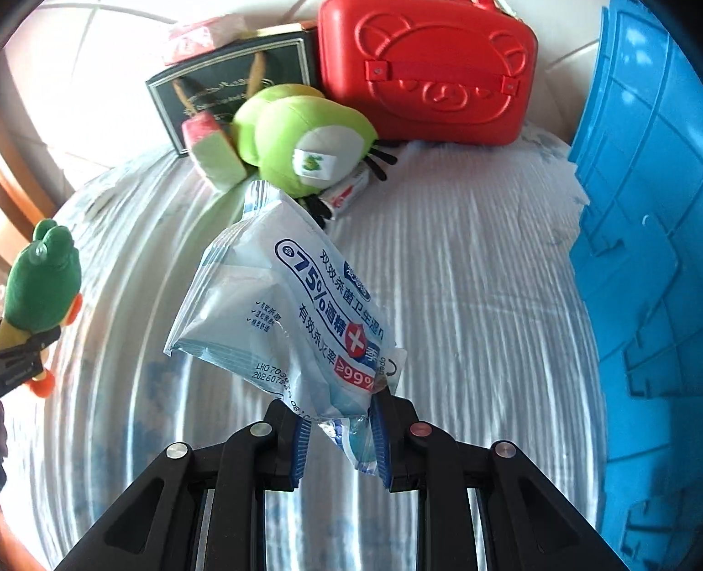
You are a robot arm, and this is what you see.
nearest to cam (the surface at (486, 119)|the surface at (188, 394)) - The surface at (188, 394).
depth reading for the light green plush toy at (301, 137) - 227 mm.
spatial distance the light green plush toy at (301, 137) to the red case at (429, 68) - 197 mm.
